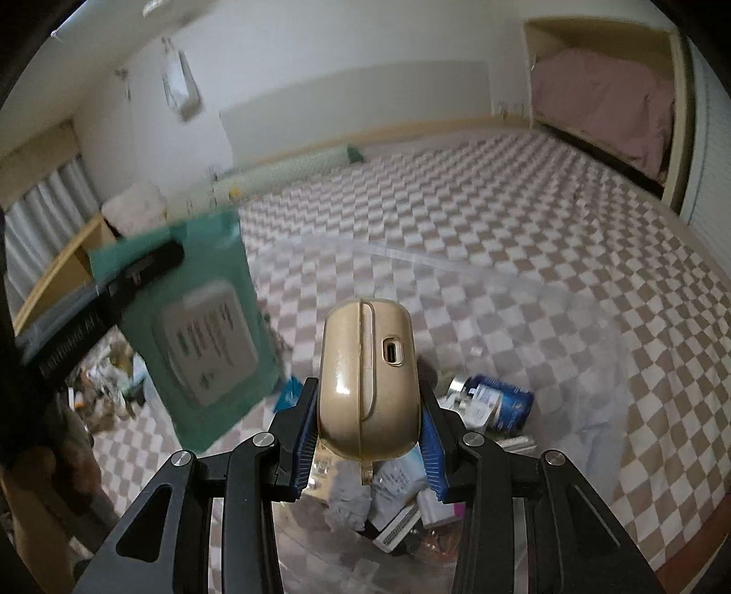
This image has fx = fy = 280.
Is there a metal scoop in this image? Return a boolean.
False
Which is the far one, the gold case or the spot at pixel [514, 469]?
The gold case, by depth.
Would you say the spot at pixel [262, 114] lies more than 20 inches from where the camera is? Return a boolean.
True
How far into the scene is the spot at pixel [572, 446], counting from the camera?
Estimated at 9.8 inches.
